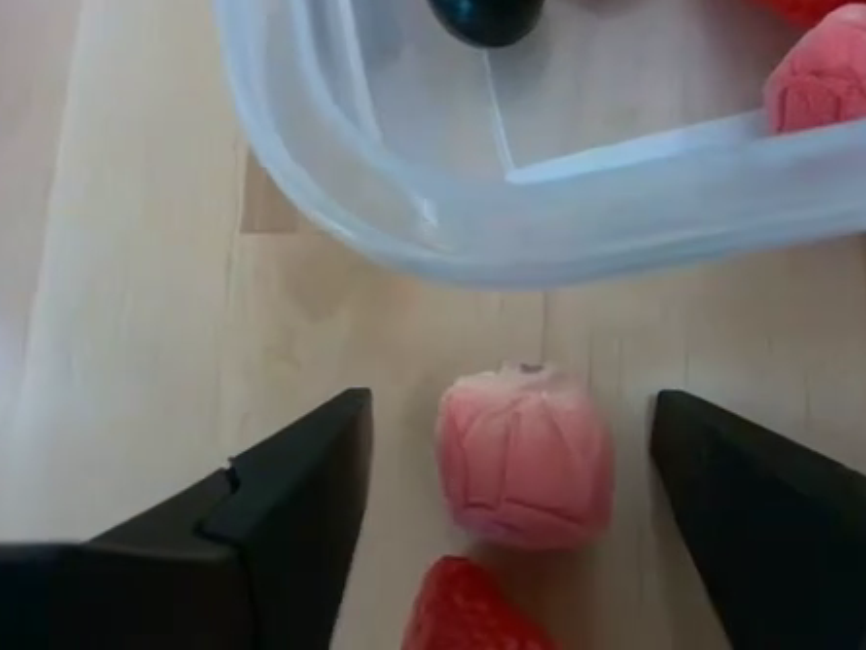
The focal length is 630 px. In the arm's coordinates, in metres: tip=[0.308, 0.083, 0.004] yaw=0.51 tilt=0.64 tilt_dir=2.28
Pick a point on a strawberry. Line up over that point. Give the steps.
Strawberry: pixel (464, 608)
Spot straight below the gripper: (517, 415)
Offset right in the image ≈ -0.009 m
Offset up in the image ≈ -0.030 m
Image right, in the arm's axes = (cos(yaw), sin(yaw)) = (cos(0.51), sin(0.51)) = (0.873, 0.488)
Image up, in the arm's axes = (-sin(yaw), cos(yaw)) = (-0.488, 0.873)
Move = offset right · image right + offset up · image up = -0.009 · (0.873, 0.488) + (-0.030) · (-0.488, 0.873) = (0.007, -0.031) m
New position = tip + move = (0.308, 0.083) + (0.007, -0.031) = (0.315, 0.052) m
Length of the move = √(0.007² + (-0.031)²) = 0.032 m
Already lined up (within 0.02 m)? 0.032 ≥ 0.02, so no
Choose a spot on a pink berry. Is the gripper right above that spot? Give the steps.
Pink berry: pixel (526, 458)
Spot straight below the gripper: (517, 415)
Offset right in the image ≈ 0.002 m
Offset up in the image ≈ -0.007 m
Image right, in the arm's axes = (cos(yaw), sin(yaw)) = (cos(0.51), sin(0.51)) = (0.873, 0.488)
Image up, in the arm's axes = (-sin(yaw), cos(yaw)) = (-0.488, 0.873)
Move = offset right · image right + offset up · image up = 0.002 · (0.873, 0.488) + (-0.007) · (-0.488, 0.873) = (0.005, -0.005) m
New position = tip + move = (0.308, 0.083) + (0.005, -0.005) = (0.313, 0.078) m
Length of the move = √(0.005² + (-0.005)²) = 0.007 m
Lined up (within 0.02 m)? 0.007 < 0.02, so yes
